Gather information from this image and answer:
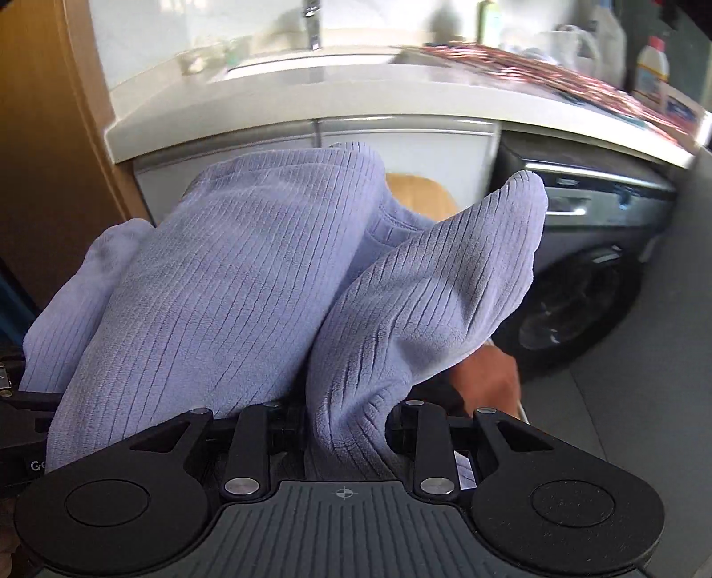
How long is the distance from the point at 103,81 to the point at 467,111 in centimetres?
52.5

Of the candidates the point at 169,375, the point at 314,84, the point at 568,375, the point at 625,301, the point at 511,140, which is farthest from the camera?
the point at 568,375

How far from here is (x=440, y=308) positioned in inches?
3.89

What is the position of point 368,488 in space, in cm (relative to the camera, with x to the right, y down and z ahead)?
(0.6, 3.3, 5.7)

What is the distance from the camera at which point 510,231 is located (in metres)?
0.103

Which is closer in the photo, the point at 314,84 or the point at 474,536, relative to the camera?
the point at 474,536

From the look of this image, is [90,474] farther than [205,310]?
No

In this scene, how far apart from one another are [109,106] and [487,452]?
570 mm

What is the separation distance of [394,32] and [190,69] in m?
0.481

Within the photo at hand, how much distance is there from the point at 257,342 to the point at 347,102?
1.253ft

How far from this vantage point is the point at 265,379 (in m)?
0.098

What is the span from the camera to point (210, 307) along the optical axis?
0.311ft

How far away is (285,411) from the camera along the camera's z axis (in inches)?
3.69

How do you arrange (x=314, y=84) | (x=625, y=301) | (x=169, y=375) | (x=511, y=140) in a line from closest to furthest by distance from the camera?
(x=169, y=375), (x=314, y=84), (x=511, y=140), (x=625, y=301)

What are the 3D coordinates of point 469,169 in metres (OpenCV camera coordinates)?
(0.198, -0.220, 0.450)

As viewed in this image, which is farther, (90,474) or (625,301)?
(625,301)

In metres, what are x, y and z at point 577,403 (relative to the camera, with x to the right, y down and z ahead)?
(0.860, 0.321, 0.957)

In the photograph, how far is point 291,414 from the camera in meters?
0.094

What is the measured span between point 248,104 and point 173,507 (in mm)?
435

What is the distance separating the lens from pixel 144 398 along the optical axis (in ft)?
0.264

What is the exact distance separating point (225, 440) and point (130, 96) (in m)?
0.593

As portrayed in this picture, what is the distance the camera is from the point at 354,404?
0.091 metres

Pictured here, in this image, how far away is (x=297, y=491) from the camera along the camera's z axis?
5.6cm
